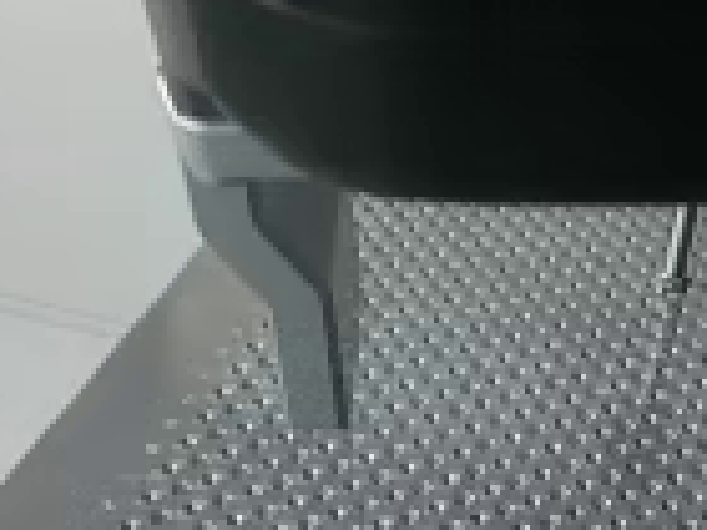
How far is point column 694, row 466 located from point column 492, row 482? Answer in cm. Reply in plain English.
The Euclidean distance from point column 694, row 466 to point column 492, row 482 measures 9.9 centimetres.
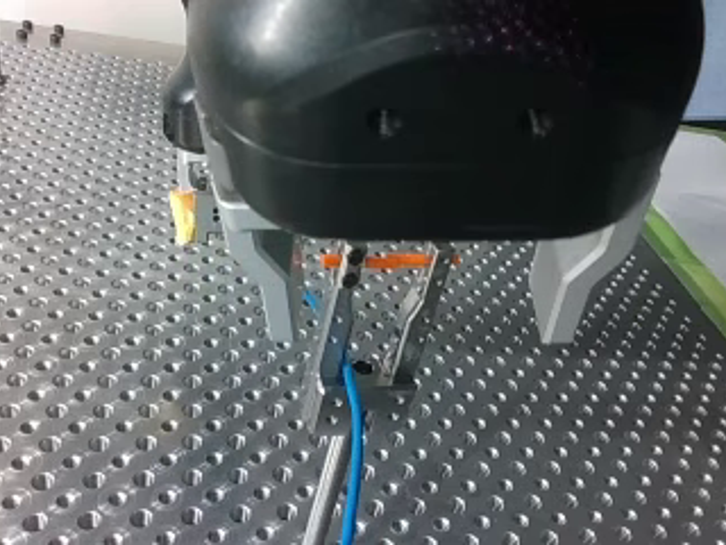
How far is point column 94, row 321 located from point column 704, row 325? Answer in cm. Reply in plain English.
The Euclidean distance from point column 94, row 321 to point column 704, row 325 measures 41.2 centimetres.
